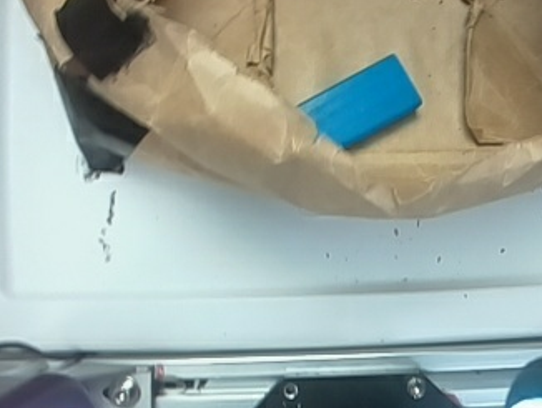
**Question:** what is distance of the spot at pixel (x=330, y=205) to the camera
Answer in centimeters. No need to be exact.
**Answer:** 17 centimeters

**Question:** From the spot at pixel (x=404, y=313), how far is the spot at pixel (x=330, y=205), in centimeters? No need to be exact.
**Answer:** 13 centimeters

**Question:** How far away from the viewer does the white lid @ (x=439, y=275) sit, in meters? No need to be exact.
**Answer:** 0.27 meters

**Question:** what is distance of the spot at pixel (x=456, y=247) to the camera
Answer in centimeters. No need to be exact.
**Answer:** 27 centimeters

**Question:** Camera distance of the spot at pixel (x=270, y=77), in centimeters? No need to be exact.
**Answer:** 28 centimeters

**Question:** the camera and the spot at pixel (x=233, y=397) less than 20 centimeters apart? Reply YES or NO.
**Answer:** NO

